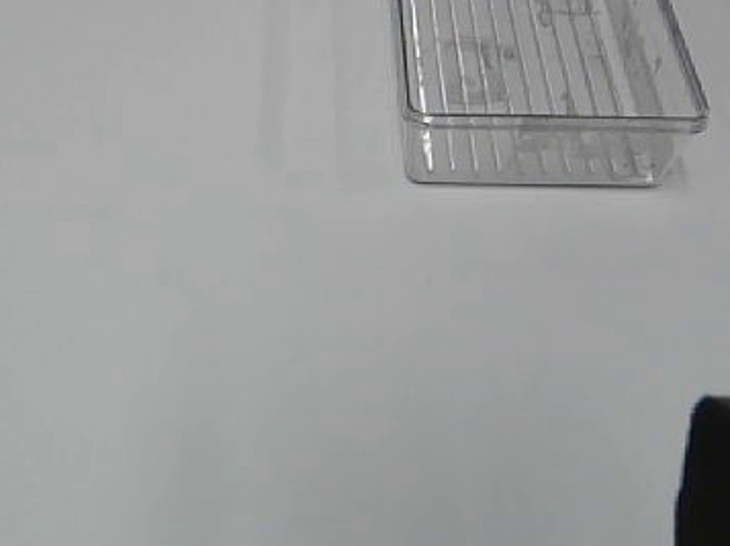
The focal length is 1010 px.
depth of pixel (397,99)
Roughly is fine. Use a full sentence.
The z-distance from the camera to pixel (397,99) is 516 mm.

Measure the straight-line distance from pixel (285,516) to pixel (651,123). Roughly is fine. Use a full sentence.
In the real scene, pixel (285,516) and pixel (651,123) are separated by 235 mm, point to point.

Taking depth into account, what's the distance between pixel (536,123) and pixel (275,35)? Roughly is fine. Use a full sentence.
The distance separating pixel (536,123) and pixel (275,35) is roughly 163 mm.

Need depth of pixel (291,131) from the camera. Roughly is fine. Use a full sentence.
In camera coordinates, pixel (291,131) has a depth of 495 mm.

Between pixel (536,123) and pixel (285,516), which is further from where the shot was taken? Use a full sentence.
As for pixel (285,516) and pixel (536,123), the farther away is pixel (536,123).

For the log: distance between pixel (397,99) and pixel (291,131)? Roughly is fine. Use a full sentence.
The estimated distance from pixel (291,131) to pixel (397,99) is 60 mm.

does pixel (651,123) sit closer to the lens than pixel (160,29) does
Yes

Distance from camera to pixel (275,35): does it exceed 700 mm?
No

